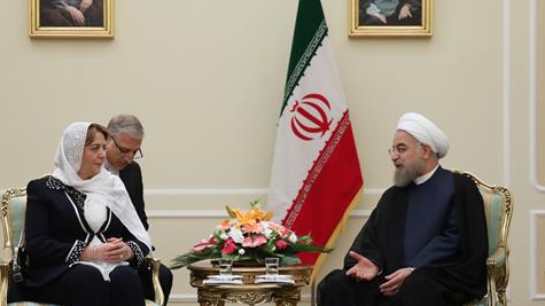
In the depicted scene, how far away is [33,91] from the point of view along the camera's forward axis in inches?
291

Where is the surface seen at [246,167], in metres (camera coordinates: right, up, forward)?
(-0.19, -0.10, 7.48)

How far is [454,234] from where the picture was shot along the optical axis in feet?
18.0

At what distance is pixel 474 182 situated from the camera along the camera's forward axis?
565 cm

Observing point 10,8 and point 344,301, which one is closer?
point 344,301

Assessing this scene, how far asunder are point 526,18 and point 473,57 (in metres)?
0.46

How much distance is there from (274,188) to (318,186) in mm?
296

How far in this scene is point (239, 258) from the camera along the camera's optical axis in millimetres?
5490

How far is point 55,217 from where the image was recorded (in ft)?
17.5

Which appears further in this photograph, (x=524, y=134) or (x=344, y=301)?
(x=524, y=134)

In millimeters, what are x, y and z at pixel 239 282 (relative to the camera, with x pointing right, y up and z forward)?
(-167, -650, 5326)

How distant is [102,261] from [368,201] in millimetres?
2699

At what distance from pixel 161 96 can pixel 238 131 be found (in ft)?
1.94

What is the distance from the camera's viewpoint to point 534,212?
7551 mm

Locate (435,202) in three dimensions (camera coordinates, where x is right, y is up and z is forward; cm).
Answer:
(85, -26, 558)

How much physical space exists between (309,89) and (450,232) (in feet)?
6.55

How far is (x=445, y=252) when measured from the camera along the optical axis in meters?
5.43

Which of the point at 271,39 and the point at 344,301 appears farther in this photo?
the point at 271,39

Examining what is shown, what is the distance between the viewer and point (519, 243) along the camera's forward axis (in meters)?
7.56

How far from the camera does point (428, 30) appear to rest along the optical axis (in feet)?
24.4

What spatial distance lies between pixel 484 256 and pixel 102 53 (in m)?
3.26
